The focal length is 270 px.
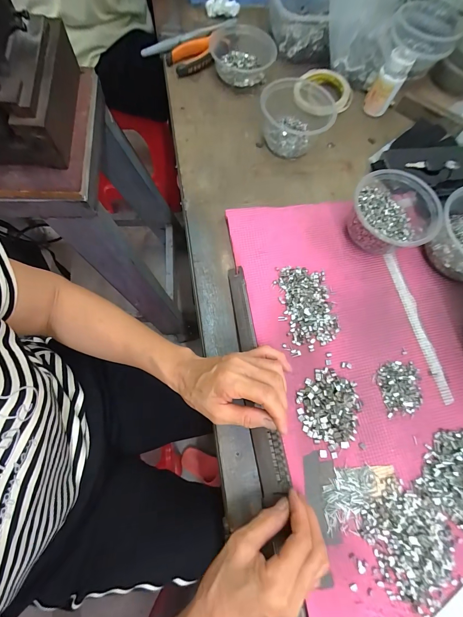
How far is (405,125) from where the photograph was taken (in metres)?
0.506

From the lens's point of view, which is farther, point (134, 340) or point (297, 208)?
point (297, 208)

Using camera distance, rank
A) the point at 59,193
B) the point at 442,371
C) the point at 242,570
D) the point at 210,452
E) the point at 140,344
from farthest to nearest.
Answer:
the point at 210,452
the point at 59,193
the point at 442,371
the point at 140,344
the point at 242,570

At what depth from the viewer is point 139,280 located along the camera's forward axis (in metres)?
0.713

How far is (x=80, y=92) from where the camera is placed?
1.603ft

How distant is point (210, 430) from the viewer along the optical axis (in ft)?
1.750

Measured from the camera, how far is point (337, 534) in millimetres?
288

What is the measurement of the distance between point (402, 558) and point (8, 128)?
2.386 feet

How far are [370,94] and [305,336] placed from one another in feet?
1.523

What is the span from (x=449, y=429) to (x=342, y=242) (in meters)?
0.276

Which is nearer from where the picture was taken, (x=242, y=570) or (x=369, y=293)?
(x=242, y=570)

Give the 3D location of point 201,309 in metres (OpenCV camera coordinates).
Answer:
(-0.041, 0.003, 0.368)

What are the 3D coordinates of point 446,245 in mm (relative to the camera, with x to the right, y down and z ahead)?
(299, -86, 391)

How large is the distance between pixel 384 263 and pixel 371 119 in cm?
29.9

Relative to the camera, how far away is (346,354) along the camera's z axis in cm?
35.6

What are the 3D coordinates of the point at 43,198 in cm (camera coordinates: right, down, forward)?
(-31.3, -18.1, 45.0)

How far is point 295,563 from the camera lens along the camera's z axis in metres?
0.223

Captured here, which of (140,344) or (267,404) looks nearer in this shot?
(267,404)

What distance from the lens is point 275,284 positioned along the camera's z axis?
1.239 feet

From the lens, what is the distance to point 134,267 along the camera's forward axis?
0.654 metres

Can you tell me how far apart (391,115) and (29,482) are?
756 mm

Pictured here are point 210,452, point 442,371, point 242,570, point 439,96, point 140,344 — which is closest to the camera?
point 242,570

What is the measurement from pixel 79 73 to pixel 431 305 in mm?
717
